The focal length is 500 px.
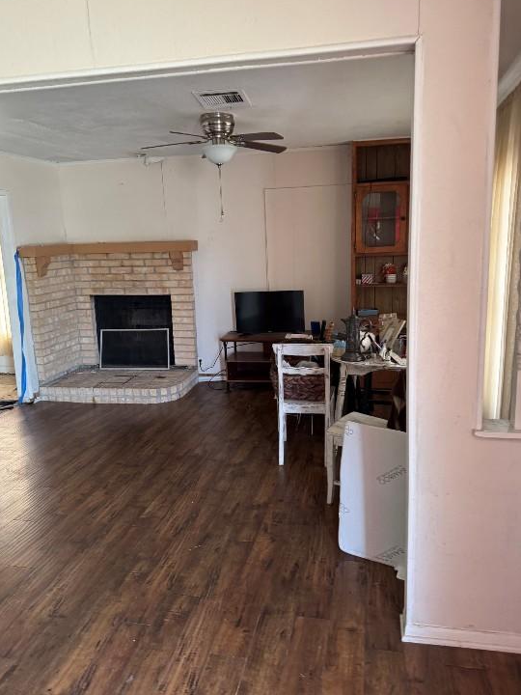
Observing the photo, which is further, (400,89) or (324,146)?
(324,146)

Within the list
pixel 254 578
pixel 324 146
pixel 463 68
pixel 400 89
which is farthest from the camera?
pixel 324 146

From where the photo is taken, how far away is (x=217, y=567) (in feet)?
8.33

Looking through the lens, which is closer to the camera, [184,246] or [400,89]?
[400,89]

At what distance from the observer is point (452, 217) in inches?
69.2

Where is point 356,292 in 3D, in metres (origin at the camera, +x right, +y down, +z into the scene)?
(0.98, -0.56, 5.14)

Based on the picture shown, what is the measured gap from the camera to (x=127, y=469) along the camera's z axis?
3688mm

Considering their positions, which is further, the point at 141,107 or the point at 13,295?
the point at 13,295

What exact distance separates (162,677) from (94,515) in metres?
1.33

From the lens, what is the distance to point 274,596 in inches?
91.3

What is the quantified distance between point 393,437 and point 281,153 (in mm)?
3811

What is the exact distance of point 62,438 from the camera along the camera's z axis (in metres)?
4.34

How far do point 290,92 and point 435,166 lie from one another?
1.67m

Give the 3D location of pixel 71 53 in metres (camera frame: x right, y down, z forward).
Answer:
(-0.74, -1.15, 1.96)

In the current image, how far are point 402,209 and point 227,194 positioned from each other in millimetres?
1872

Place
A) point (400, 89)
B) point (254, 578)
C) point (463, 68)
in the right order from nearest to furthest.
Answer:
point (463, 68), point (254, 578), point (400, 89)

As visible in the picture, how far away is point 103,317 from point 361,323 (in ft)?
11.6

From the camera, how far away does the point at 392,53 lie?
1772mm

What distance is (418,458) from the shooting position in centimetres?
193

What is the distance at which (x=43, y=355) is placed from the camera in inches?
211

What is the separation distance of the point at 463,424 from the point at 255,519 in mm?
1513

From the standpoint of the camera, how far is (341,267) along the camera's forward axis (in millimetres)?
5395

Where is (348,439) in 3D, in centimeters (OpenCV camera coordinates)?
(44, 46, 250)
